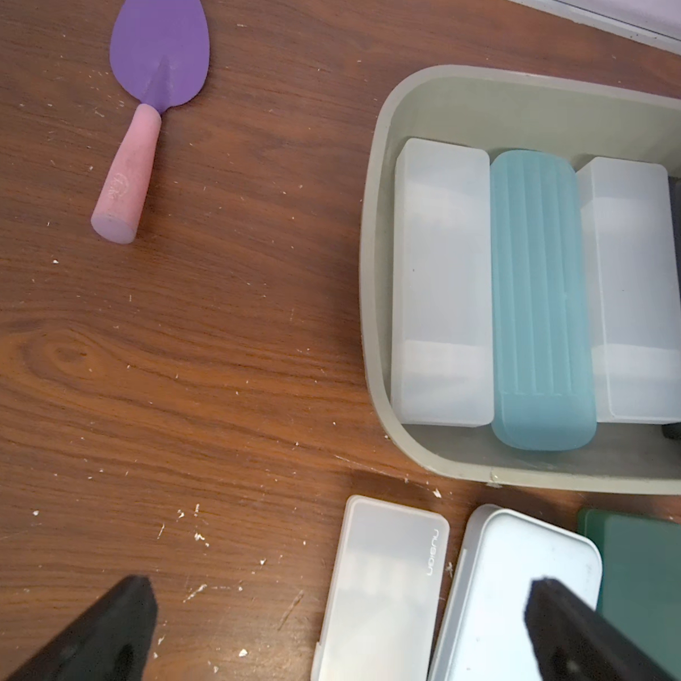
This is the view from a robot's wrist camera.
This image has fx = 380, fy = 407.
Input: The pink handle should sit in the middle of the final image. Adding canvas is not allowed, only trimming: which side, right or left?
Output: Right.
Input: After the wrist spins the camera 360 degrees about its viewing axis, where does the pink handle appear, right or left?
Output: Left.
